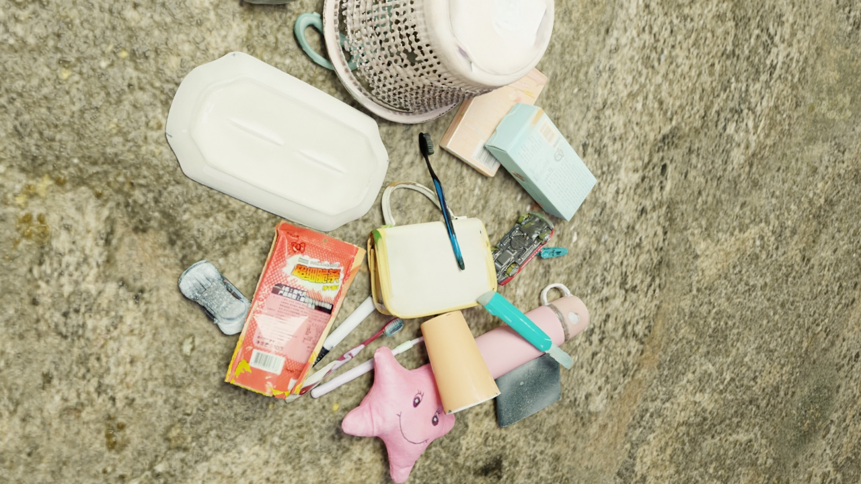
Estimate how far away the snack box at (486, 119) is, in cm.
83.2
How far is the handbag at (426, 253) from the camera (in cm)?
82.2
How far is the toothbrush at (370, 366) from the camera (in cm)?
84.5
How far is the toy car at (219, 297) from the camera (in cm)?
73.9
